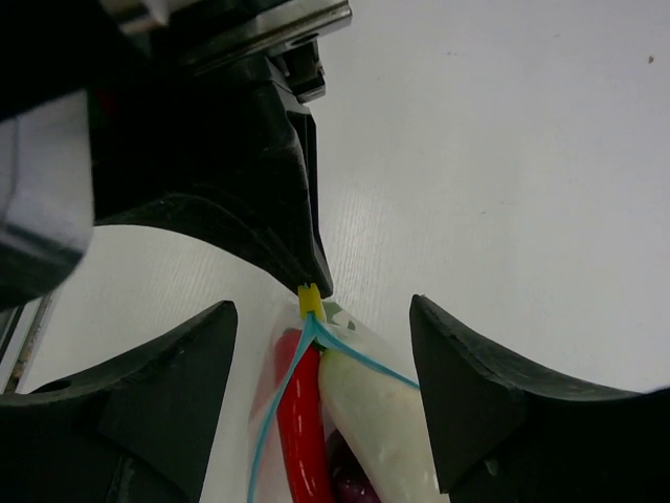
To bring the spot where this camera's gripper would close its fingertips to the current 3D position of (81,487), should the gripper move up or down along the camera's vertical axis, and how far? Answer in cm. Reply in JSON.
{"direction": "down", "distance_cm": 1.7}

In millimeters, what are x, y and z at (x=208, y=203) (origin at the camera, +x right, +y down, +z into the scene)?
(-36, -14, 116)

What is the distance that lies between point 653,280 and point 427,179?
0.750ft

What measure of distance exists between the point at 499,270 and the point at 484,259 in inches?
0.67

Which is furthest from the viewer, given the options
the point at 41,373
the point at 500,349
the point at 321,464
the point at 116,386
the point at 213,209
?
the point at 41,373

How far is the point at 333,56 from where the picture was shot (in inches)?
16.63

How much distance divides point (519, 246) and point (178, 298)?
0.302 m

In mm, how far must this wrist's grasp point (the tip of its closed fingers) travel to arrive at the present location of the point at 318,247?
30

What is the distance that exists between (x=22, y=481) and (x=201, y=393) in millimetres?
58

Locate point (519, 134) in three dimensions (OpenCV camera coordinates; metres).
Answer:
(0.184, -0.121, 0.415)

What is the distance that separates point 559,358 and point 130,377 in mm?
360

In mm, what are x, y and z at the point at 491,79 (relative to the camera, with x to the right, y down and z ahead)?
(163, -185, 433)

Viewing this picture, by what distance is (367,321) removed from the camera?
0.345 metres

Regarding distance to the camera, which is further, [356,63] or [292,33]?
[356,63]

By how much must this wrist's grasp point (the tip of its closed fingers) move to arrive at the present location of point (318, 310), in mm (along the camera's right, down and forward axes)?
(-2, 4, 22)

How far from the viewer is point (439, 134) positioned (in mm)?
406

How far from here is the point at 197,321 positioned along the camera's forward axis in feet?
0.389

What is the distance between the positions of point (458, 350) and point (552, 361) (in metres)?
0.306

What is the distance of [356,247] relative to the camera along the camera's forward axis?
363mm

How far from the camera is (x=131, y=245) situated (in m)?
0.344

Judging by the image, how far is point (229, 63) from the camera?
80mm

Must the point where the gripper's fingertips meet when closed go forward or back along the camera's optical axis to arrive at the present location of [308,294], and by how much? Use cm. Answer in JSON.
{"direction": "forward", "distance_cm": 2.2}

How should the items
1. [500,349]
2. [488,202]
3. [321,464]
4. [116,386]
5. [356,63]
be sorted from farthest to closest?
[356,63] > [488,202] > [321,464] > [500,349] > [116,386]

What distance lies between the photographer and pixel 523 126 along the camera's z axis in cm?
41.8

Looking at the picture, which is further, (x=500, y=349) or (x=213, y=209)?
(x=213, y=209)

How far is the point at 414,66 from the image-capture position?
42.8cm

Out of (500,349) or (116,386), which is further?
(500,349)
